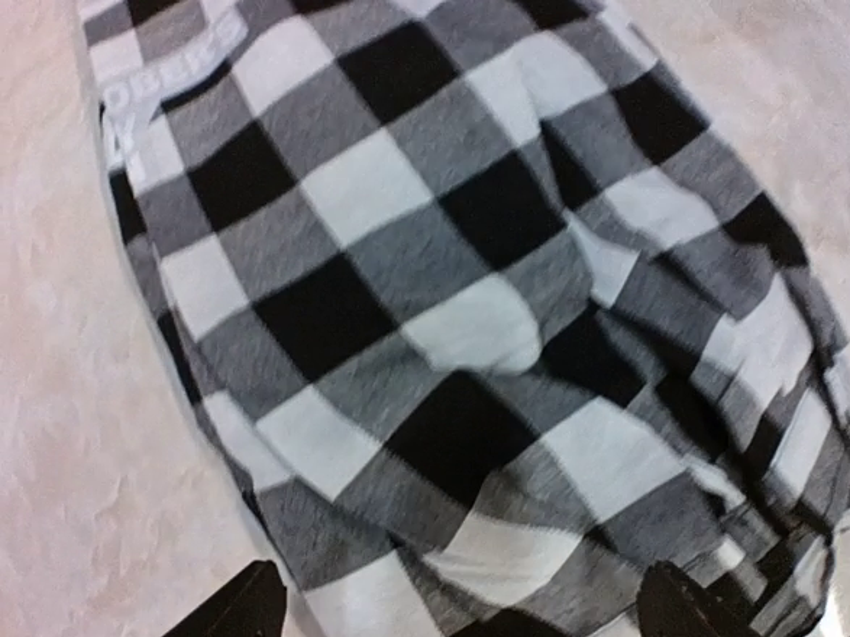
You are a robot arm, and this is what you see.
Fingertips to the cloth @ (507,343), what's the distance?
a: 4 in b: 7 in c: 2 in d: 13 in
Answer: a: 4 in
